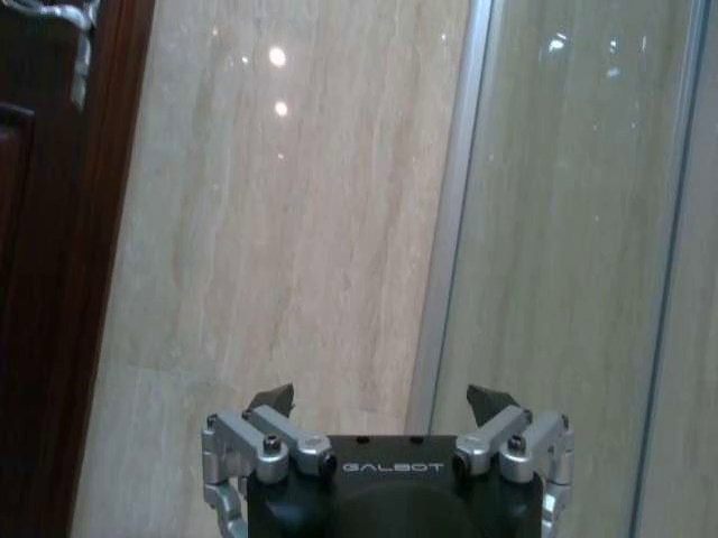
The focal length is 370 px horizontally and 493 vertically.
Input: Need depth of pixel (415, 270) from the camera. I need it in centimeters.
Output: 65.7
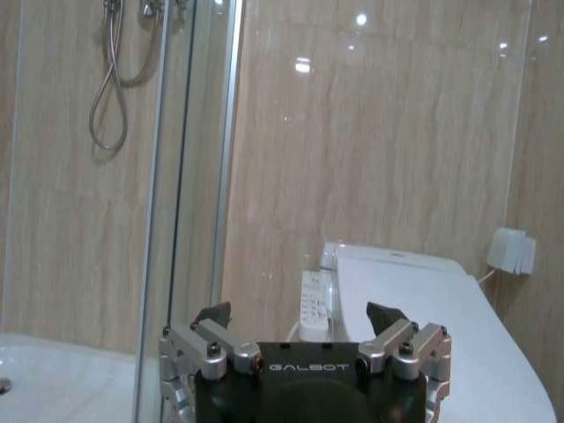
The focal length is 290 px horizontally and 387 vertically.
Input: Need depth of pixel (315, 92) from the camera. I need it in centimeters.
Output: 113.7
